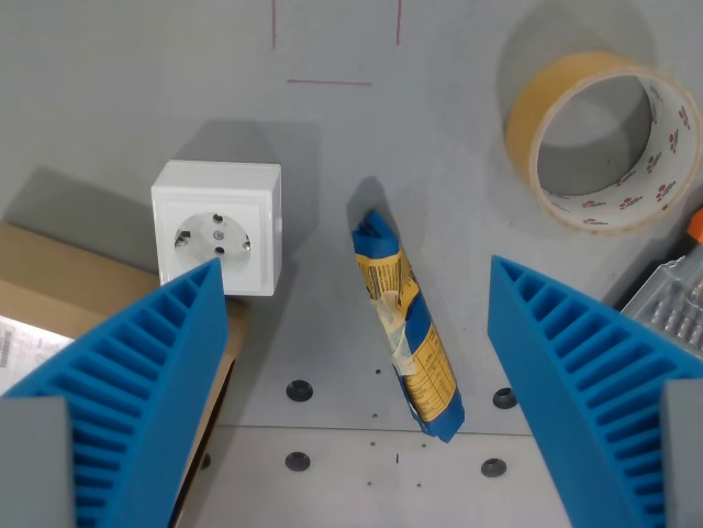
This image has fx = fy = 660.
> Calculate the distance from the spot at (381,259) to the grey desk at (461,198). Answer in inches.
2.5 inches
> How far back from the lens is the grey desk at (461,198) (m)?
0.386 metres
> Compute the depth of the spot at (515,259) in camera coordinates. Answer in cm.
40.4 centimetres
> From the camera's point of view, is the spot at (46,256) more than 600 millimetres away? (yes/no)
no
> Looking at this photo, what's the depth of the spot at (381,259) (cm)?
36.2 centimetres
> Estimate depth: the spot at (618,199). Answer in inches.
14.4 inches
